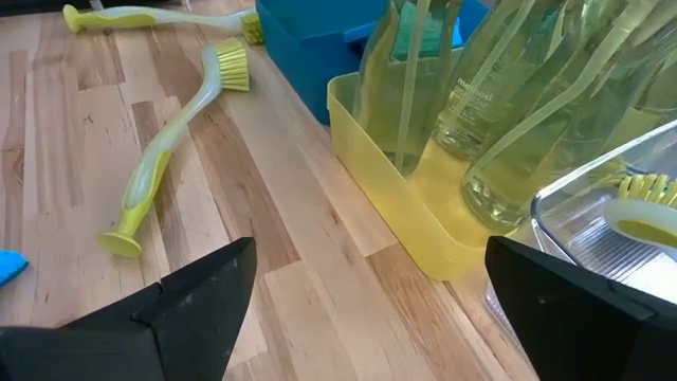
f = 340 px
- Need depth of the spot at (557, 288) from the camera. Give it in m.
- The spot at (557, 288) is at a depth of 0.077m.
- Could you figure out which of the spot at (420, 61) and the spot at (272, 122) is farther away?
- Comparing the spot at (420, 61) with the spot at (272, 122), the object at greater depth is the spot at (272, 122).
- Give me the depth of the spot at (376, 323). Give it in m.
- The distance from the camera to the spot at (376, 323) comes out to 0.235m.
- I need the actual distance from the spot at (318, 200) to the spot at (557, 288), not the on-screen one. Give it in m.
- A straight line from the spot at (318, 200) to the spot at (557, 288) would be 0.230m long.
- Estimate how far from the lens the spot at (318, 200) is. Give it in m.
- Seen from the camera, the spot at (318, 200) lies at a depth of 0.296m.
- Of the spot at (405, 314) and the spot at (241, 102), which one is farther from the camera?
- Checking the spot at (241, 102) against the spot at (405, 314), the farther from the camera turns out to be the spot at (241, 102).
